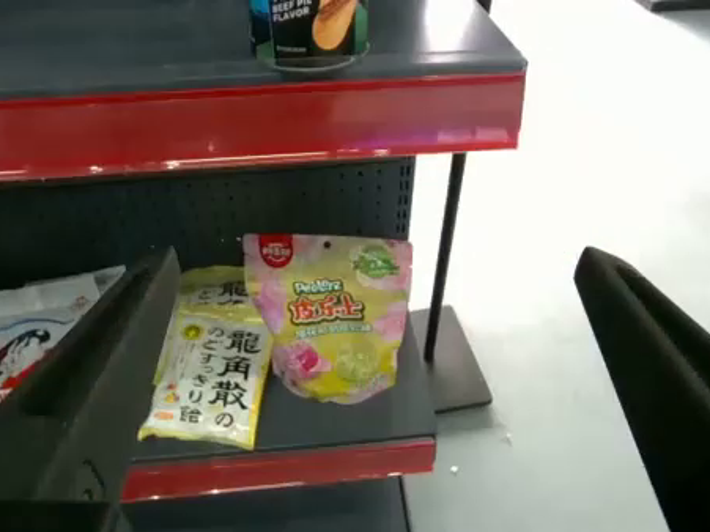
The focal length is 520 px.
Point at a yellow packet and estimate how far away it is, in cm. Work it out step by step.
Pixel: (328, 282)
Edge pixels: (263, 317), (405, 322)
Size in pixels = √((405 - 263)² + (322 - 317)²) = 142 px
Physical size ≈ 15.2 cm
Distance = focal length · physical size / size in pixels = 520 · 15.2 / 142 = 55.7 cm
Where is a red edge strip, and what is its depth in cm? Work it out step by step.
Pixel: (142, 133)
Edge pixels: (176, 91), (180, 168)
Size in pixels = √((180 - 176)² + (168 - 91)²) = 77 px
Physical size ≈ 3.8 cm
Distance = focal length · physical size / size in pixels = 520 · 3.8 / 77 = 25.7 cm
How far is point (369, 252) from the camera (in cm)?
51.5
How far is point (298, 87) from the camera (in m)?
0.26
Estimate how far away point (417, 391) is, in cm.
63.8
